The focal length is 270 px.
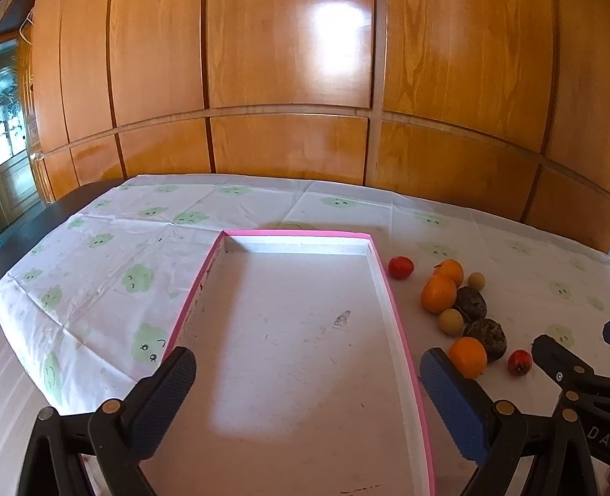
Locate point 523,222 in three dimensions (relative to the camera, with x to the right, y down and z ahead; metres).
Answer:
(0.505, -0.071, 0.472)

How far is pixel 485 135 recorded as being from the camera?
1.365 feet

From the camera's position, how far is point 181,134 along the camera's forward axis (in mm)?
599

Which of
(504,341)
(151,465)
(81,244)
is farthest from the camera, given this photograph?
(81,244)

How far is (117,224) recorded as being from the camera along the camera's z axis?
42.4 cm

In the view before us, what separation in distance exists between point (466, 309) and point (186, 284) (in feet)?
1.019

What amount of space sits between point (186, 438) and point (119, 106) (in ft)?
2.818

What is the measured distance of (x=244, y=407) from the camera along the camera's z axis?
0.171 m

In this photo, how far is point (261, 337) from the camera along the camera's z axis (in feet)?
0.747

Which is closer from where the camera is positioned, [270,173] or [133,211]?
[133,211]

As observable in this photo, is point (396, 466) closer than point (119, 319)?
Yes

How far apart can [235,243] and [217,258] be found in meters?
0.039

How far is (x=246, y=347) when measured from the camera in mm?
218

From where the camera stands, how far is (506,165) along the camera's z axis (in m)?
0.427

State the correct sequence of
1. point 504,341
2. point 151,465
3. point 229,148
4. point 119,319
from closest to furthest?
point 151,465
point 504,341
point 119,319
point 229,148

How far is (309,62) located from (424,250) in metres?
0.411

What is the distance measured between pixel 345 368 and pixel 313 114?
0.479 metres

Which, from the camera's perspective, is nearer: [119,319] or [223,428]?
[223,428]

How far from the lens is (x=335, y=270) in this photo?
0.308m

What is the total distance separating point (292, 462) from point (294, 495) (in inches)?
1.00

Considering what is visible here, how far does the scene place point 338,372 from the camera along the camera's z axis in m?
0.200

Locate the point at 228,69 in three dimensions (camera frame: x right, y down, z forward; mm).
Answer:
(-166, -396, 483)

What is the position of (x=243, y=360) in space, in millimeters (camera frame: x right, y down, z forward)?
(-52, 93, 207)
